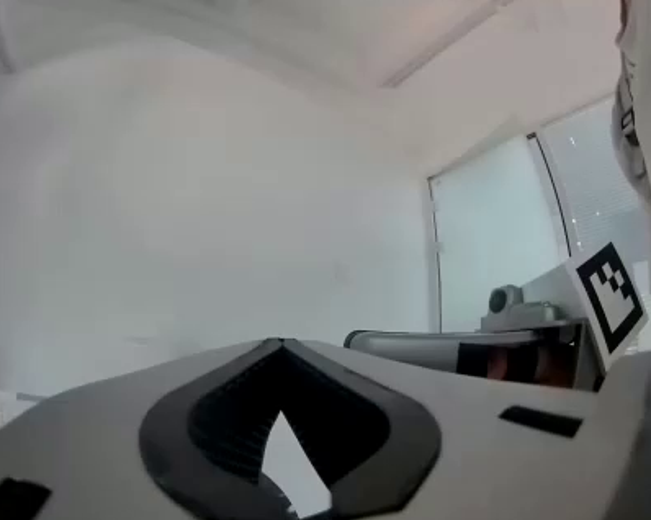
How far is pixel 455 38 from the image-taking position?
153.5 centimetres

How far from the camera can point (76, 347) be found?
1.905ft

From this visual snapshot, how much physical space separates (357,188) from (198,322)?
1106 millimetres

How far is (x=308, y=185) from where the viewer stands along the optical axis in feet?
4.019

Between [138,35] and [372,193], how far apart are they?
5.386 ft

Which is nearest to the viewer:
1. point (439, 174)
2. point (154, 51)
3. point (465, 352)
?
point (465, 352)

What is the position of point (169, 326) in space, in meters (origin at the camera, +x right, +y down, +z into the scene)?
(-0.555, 0.263, 0.790)

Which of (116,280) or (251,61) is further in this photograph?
(251,61)

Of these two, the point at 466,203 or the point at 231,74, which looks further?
the point at 466,203

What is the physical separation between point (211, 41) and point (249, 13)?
21.92 inches

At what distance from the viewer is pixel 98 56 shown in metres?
0.595

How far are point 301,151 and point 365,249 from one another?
0.647 m

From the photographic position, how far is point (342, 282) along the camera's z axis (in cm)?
127.8

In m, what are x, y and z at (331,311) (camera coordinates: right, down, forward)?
(0.030, 0.250, 1.216)

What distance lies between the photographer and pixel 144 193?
2.481ft

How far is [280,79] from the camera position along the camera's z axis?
122.2cm

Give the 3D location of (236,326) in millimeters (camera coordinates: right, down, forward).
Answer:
(-346, 273, 942)

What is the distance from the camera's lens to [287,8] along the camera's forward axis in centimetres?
130.9

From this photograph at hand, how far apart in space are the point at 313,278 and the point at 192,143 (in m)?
0.834

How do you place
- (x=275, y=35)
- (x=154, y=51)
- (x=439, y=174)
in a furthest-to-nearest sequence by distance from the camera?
1. (x=439, y=174)
2. (x=275, y=35)
3. (x=154, y=51)

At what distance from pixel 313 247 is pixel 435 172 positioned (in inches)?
48.53

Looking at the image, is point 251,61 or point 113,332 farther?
point 251,61

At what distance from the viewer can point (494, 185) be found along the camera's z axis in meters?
1.406
